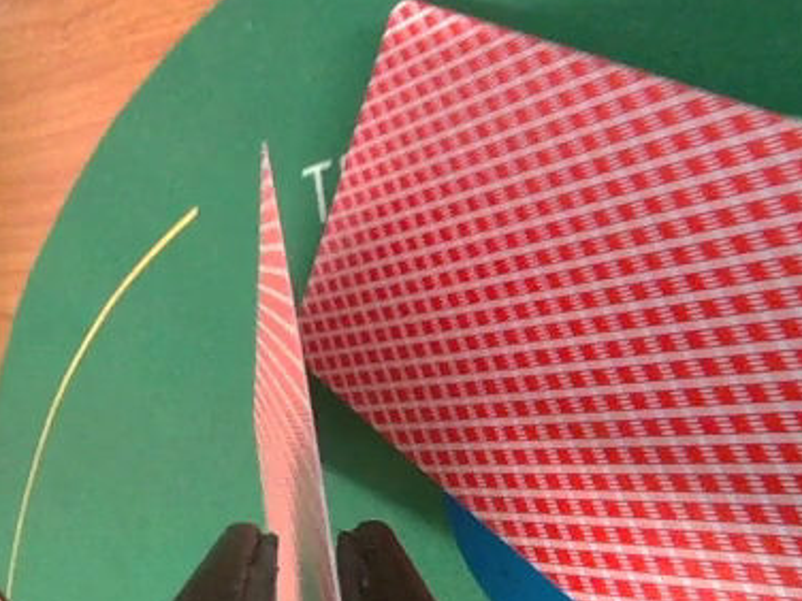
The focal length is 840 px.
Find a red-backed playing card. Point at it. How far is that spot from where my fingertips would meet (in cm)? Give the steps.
Where the fingertips would meet: pixel (313, 567), depth ≈ 9.5 cm
Red-backed playing card: pixel (666, 320), depth ≈ 9.5 cm
Ahead = object depth − fingertip depth = 9.5 − 9.5 = 0.0 cm
Right of the fingertips ≈ 4.0 cm
Down from the fingertips ≈ -2.8 cm
Distance = √(ahead² + right² + down²) = √(0.0² + 4.0² + (-2.8)²) = 4.9 cm
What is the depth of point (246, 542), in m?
0.083
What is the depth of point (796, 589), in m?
0.085
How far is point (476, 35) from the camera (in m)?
0.117
